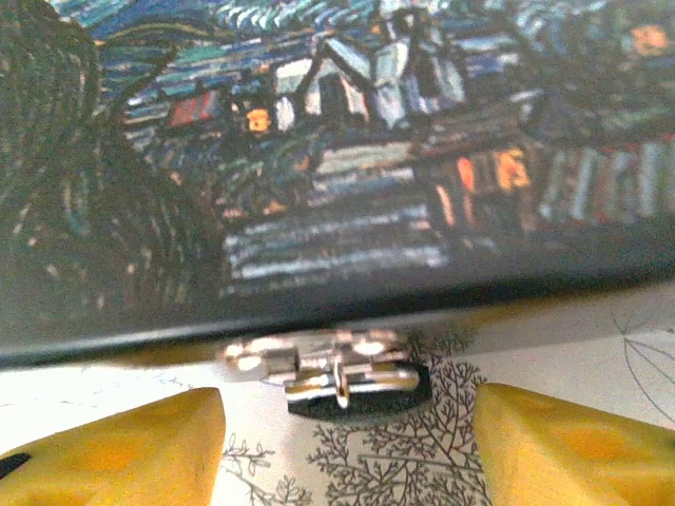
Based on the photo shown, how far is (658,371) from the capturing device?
110mm

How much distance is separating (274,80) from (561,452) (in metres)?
0.071

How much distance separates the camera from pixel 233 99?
0.203ft

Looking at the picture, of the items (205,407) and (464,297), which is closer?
(464,297)

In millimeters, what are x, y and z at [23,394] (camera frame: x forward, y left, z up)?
(140, 110, -49)

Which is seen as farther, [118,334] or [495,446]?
[495,446]

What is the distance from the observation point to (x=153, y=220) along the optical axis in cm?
5.9

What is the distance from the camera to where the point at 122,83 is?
6.5cm

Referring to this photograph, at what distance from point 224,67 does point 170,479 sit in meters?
0.067

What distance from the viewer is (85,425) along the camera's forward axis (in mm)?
72

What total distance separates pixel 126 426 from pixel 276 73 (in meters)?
0.065

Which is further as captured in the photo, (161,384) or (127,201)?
(161,384)

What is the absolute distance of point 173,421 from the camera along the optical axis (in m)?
0.074

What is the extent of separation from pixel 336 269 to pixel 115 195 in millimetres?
35

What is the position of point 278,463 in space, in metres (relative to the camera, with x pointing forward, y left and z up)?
(0.120, 0.018, -0.061)

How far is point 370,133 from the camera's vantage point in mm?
59

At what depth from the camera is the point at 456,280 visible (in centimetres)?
5.3
